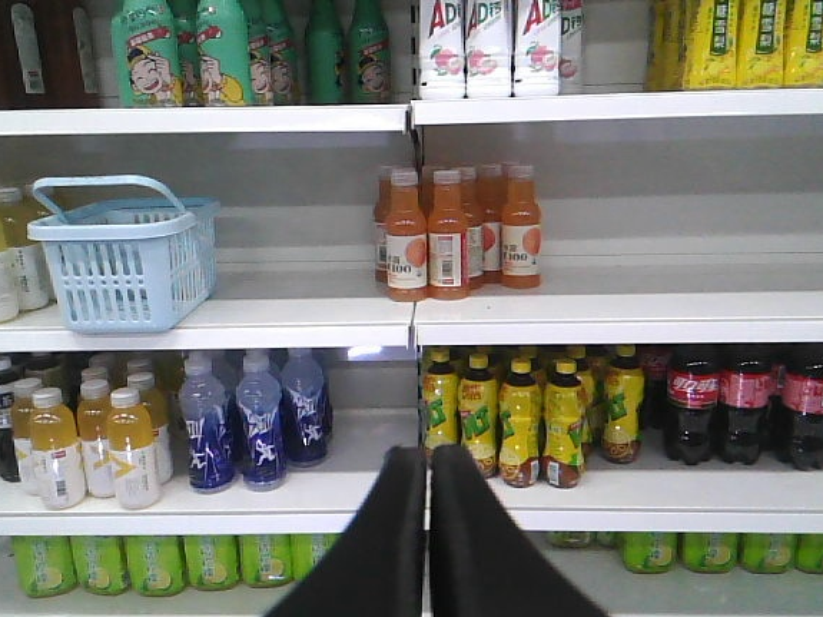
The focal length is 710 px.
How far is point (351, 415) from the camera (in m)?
1.384
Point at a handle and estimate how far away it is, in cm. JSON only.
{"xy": [151, 182], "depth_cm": 91.8}
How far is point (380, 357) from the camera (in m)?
1.374
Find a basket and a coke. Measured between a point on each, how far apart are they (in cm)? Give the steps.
Basket: at (132, 265), depth ≈ 92.9 cm
Coke: at (694, 361), depth ≈ 113.9 cm
Gap across the image ≈ 82.5 cm
Depth gap = 113.9 − 92.9 = 21.0 cm
Distance = √(gap across the image² + depth gap²) = √(82.5² + 21.0²) = 85.1 cm
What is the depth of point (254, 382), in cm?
110.2
